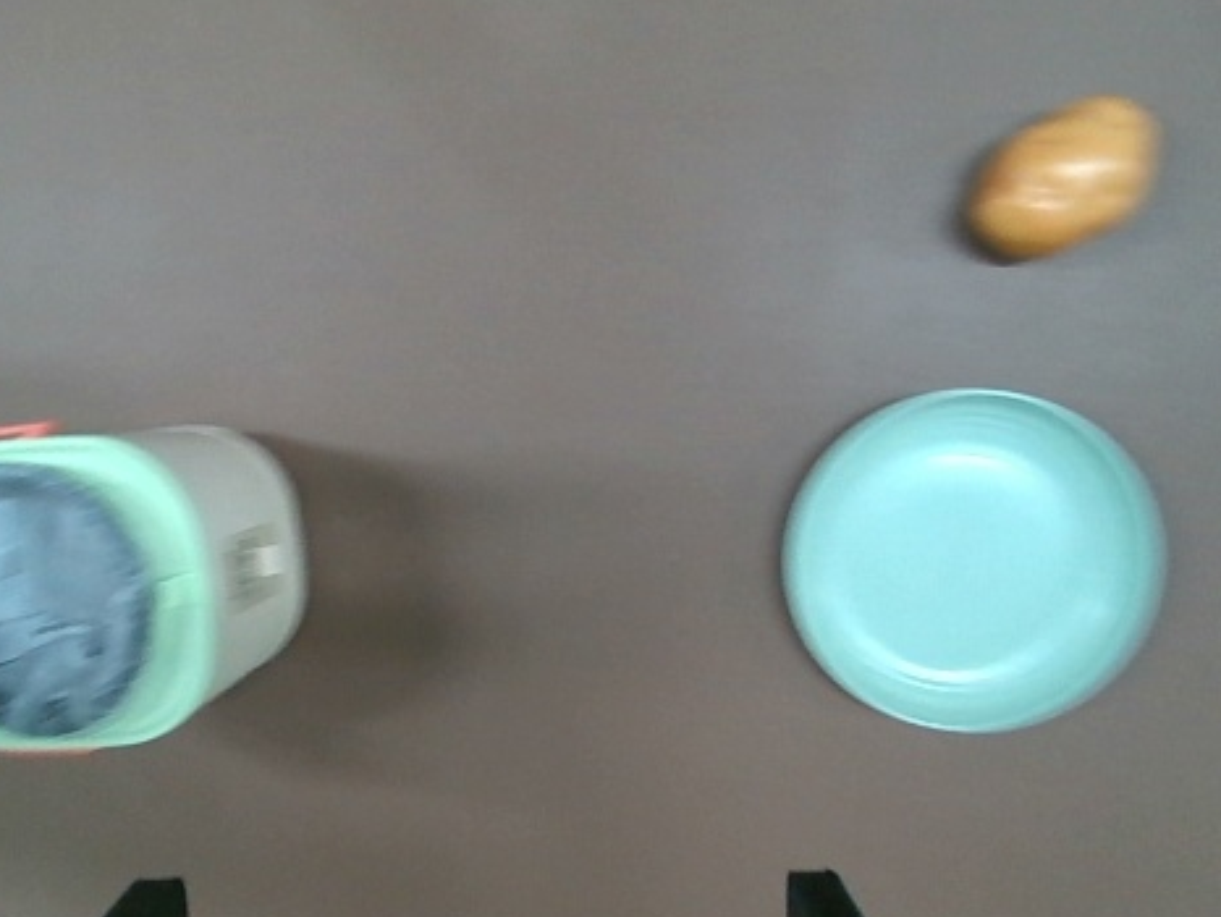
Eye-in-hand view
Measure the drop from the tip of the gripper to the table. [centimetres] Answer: 47.4 centimeters
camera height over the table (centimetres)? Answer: 61.6 centimeters
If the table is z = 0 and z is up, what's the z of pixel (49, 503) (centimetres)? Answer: 17.9 centimeters
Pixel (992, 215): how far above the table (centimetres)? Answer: 3.7 centimeters
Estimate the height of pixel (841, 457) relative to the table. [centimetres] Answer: 2.2 centimeters
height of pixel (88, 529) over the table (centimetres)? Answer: 17.7 centimeters
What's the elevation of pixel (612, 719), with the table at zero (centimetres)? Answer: 0.0 centimeters
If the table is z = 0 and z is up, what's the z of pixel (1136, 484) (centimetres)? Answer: 1.9 centimeters
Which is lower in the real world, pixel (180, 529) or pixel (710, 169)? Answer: pixel (710, 169)
